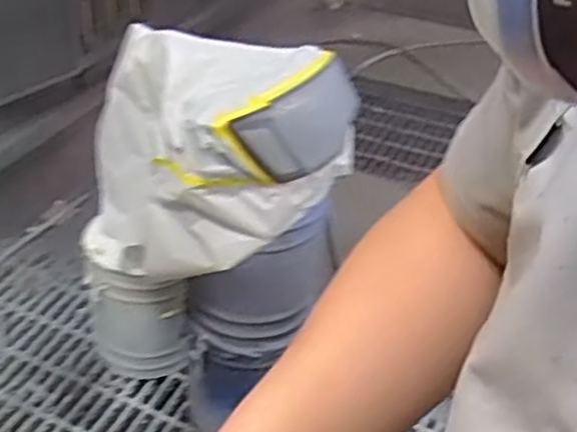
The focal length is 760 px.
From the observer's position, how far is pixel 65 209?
240.7cm

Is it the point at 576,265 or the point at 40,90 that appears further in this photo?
the point at 40,90

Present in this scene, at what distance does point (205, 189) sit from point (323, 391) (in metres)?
0.812

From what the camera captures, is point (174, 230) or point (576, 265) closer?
point (576, 265)

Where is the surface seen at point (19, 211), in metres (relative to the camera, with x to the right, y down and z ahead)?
(-0.803, -0.013, 2.223)

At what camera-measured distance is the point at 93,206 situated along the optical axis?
251.0cm

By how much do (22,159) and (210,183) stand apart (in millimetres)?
1161

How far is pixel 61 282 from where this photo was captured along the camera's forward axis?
7.069 feet

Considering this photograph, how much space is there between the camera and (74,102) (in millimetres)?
2254

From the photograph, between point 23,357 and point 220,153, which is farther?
point 23,357

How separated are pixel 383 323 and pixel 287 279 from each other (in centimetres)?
99.3

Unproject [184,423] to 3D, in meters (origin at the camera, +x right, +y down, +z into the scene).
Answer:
(-0.241, 0.483, 1.746)

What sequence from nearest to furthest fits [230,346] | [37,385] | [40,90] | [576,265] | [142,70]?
1. [576,265]
2. [142,70]
3. [230,346]
4. [37,385]
5. [40,90]

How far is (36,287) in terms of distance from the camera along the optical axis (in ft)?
6.898

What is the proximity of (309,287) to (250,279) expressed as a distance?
13.0cm

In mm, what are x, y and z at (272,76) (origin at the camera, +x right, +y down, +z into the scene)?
(-25, -227, 1227)

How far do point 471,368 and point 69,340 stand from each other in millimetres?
1759

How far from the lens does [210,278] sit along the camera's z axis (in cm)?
137.2

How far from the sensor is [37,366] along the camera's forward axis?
1884 mm

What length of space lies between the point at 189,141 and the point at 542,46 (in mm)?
1049

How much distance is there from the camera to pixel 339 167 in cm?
134.0

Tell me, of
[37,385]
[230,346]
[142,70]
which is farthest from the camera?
[37,385]

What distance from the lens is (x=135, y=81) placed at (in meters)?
1.267
